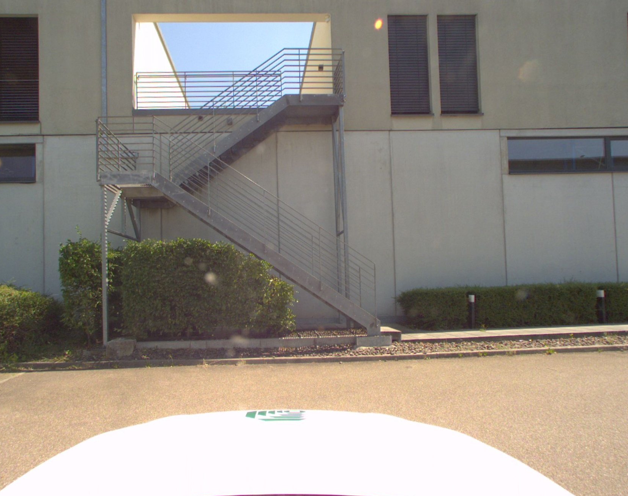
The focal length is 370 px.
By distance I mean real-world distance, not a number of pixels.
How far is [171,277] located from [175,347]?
4.21ft

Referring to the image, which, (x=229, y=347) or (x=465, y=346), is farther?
(x=465, y=346)

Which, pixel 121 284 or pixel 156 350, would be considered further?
pixel 121 284

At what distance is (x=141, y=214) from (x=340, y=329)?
17.8 ft

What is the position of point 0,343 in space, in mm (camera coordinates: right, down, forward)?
(-5508, 1636, 5746)

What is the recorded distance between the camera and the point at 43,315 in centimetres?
677

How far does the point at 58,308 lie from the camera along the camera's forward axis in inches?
287

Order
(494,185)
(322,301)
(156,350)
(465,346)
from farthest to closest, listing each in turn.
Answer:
1. (494,185)
2. (322,301)
3. (465,346)
4. (156,350)

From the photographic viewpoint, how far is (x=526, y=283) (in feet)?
32.8

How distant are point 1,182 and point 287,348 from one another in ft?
26.5

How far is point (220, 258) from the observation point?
6.59 m

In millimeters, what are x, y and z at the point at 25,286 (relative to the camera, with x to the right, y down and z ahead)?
(-7015, 902, 8094)

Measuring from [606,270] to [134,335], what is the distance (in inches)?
452

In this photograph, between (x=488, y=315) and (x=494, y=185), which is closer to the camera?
(x=488, y=315)

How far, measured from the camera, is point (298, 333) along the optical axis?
24.5 feet

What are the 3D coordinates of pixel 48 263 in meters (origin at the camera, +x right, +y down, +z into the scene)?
(-6.49, 0.35, 8.22)

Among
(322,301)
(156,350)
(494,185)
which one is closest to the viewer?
(156,350)

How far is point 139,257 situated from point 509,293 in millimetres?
7773

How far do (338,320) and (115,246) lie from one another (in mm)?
5773

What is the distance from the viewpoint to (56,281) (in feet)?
27.0

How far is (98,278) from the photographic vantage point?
659 cm

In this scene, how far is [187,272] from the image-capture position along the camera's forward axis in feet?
21.5

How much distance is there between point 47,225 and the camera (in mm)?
8313
